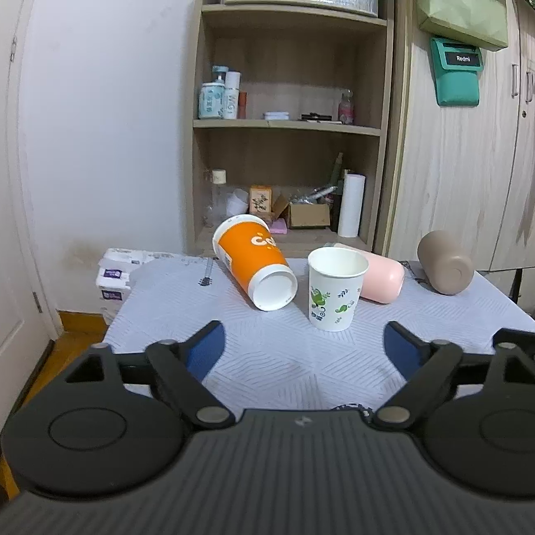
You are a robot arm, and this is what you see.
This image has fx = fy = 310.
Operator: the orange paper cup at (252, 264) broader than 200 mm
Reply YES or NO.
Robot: NO
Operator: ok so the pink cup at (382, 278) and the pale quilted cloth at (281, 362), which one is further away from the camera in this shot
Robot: the pink cup
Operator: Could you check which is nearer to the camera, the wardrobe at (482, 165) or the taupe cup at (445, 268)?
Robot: the taupe cup
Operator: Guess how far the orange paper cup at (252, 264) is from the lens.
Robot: approximately 36.8 cm
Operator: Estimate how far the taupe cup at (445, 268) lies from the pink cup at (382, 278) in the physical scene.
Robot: approximately 11.3 cm
